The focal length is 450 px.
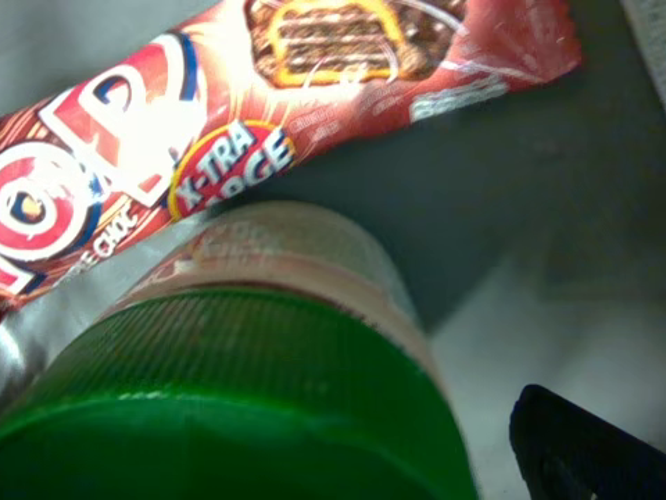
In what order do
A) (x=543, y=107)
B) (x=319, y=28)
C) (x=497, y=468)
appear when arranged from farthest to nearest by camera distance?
1. (x=497, y=468)
2. (x=543, y=107)
3. (x=319, y=28)

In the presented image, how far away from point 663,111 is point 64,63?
0.475 ft

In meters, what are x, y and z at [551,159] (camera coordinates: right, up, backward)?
(0.053, 0.022, -0.115)

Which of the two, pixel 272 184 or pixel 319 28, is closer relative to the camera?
pixel 319 28

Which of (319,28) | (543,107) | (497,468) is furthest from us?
(497,468)

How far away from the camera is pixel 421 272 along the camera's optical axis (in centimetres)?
12.4

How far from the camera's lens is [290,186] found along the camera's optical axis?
4.58 inches

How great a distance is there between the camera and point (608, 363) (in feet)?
0.429

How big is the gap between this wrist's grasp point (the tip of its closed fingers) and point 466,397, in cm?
6.3

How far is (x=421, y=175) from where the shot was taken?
0.116 m

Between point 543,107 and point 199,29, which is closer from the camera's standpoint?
point 199,29

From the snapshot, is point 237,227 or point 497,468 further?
point 497,468

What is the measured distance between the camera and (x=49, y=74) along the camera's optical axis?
10.6 cm

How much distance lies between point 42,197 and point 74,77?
3.4 centimetres

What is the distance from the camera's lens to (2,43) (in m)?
0.104

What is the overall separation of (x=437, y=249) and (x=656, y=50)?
0.213 feet

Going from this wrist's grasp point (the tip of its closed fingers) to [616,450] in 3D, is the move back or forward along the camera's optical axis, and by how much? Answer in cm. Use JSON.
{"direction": "back", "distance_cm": 2.5}

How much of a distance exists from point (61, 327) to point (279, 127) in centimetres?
9.4

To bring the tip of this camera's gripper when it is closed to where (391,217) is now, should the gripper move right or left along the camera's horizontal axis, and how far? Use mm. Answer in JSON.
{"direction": "right", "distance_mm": 24}

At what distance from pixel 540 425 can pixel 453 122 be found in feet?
0.226

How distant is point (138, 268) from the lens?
0.406ft

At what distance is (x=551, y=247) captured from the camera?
0.121 meters

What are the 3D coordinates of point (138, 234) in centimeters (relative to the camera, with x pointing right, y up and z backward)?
(-4.6, 0.4, -10.3)

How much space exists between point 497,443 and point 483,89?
10.3 centimetres

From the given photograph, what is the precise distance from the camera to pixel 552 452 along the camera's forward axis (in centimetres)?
8.4

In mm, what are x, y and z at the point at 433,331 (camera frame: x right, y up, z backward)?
(28, -23, -129)

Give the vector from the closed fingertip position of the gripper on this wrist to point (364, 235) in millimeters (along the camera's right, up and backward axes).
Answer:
(17, 38, -21)
